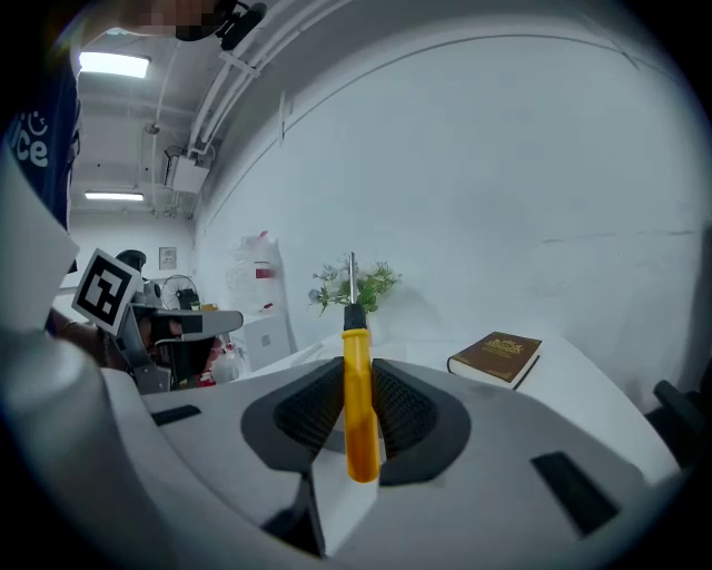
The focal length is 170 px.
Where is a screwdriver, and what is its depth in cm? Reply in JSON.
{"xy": [356, 379], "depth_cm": 10.0}
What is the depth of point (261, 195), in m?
1.161
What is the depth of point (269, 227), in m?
1.102
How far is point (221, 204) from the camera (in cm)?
179.6
